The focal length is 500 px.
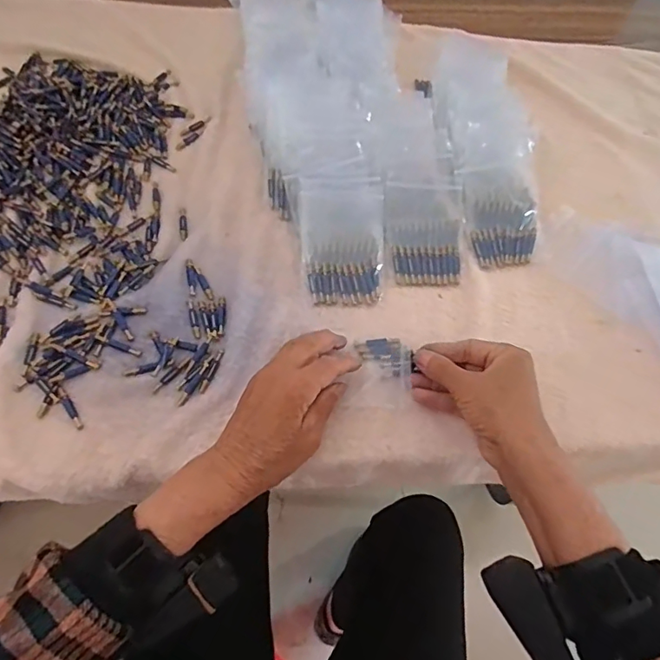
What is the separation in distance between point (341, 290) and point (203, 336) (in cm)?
13.1

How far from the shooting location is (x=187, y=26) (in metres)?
0.67

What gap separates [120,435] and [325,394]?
0.542 ft

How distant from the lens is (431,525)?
61.9 cm

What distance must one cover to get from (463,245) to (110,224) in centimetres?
35.0

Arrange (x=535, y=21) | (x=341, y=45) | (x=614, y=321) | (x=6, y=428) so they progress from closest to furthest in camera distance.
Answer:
(x=6, y=428)
(x=614, y=321)
(x=341, y=45)
(x=535, y=21)

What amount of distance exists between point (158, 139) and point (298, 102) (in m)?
0.17

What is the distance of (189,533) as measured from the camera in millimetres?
325

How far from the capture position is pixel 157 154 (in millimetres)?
545

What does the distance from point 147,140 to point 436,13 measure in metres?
0.48

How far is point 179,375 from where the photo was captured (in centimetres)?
41.5

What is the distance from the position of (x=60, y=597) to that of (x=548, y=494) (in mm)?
303

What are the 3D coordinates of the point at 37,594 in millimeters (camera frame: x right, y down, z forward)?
(-173, 156, 296)

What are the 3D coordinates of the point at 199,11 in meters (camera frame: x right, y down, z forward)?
(-0.183, -0.446, 0.692)

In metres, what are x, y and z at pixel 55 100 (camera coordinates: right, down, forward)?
(-0.311, -0.260, 0.561)

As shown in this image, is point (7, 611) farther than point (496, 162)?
No

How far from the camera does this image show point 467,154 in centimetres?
49.8

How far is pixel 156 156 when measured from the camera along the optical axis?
54.3 cm

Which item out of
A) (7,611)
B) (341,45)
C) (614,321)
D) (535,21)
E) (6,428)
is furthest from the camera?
(535,21)

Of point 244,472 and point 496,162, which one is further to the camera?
point 496,162

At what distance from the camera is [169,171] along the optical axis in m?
0.54

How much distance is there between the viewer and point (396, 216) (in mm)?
490

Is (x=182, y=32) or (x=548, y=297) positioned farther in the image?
(x=182, y=32)
